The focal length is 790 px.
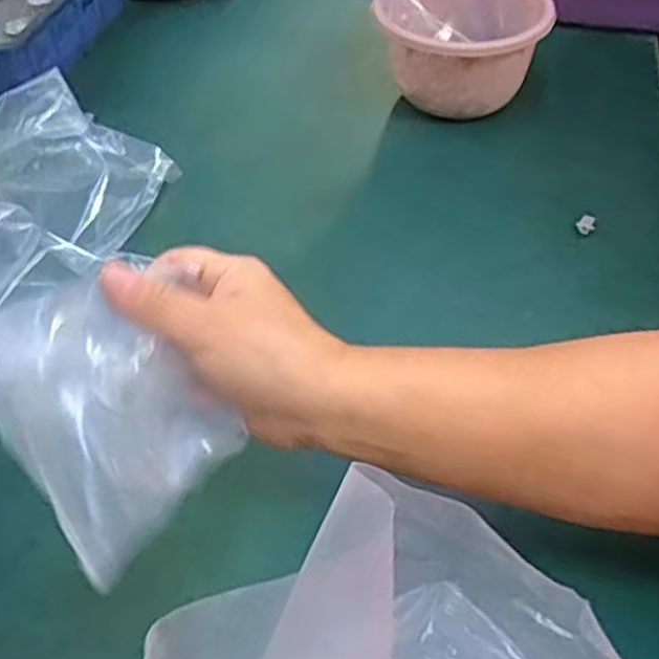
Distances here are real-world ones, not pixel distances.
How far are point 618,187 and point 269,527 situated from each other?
0.384 metres

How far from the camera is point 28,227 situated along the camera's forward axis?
0.533m

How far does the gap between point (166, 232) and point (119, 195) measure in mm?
44

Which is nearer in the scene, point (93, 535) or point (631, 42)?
point (93, 535)

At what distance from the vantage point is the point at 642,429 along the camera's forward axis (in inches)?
12.80

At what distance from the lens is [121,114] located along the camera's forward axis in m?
0.729

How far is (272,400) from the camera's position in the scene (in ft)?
1.136

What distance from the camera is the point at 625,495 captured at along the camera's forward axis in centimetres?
33.5

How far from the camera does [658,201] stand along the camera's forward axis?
0.589 metres

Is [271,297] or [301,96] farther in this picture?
[301,96]

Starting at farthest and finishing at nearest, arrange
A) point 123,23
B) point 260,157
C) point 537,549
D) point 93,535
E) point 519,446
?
point 123,23
point 260,157
point 537,549
point 519,446
point 93,535

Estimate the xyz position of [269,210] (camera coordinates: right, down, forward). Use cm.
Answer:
(-4.6, -9.3, 61.0)

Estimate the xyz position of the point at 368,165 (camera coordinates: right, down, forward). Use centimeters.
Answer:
(3.2, -13.7, 64.4)

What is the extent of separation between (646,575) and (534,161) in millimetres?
340

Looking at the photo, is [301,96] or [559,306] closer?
[559,306]

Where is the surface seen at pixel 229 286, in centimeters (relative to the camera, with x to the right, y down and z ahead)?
(-4.5, -2.0, 36.4)

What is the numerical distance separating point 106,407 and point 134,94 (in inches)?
19.70

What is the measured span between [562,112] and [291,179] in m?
0.255

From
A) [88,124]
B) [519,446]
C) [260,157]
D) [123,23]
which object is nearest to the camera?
[519,446]

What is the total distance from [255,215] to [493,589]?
0.420m

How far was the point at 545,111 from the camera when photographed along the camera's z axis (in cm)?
67.3

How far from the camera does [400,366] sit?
0.349 meters

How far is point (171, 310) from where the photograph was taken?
35.0 cm
